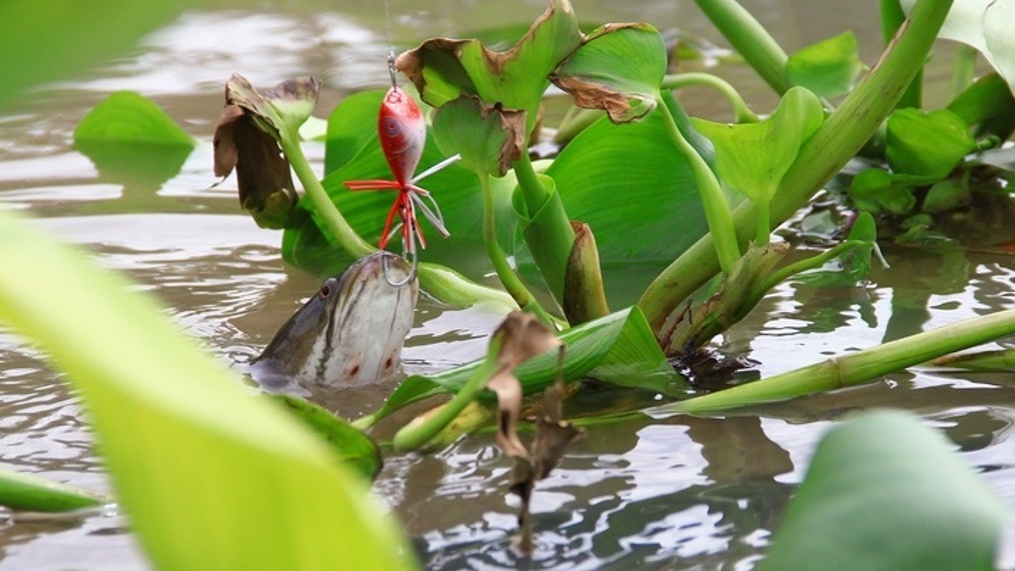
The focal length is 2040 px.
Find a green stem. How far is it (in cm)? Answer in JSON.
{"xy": [361, 248], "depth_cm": 89.8}
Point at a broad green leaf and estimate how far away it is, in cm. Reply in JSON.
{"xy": [584, 355], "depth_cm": 75.0}
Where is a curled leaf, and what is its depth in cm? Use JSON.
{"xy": [495, 66], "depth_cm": 77.3}
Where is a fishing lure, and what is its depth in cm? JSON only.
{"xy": [404, 171], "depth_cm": 87.3}
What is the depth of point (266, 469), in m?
0.417
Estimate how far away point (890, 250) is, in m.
0.998
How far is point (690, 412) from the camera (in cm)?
78.6
